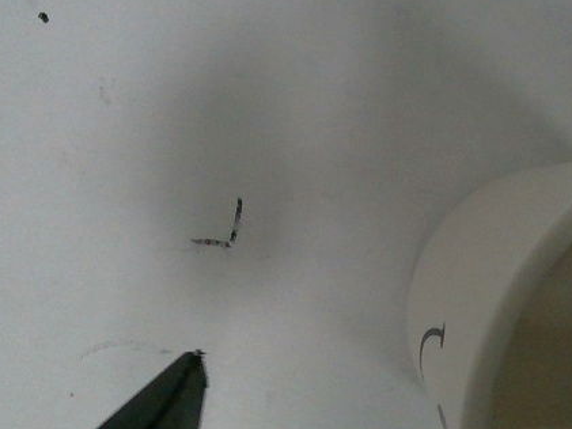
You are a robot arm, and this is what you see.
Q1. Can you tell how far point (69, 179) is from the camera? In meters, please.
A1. 0.162 m

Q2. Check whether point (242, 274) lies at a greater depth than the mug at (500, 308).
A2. yes

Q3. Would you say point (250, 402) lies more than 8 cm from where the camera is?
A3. yes

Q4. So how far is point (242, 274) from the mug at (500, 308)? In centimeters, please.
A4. 9.1 cm

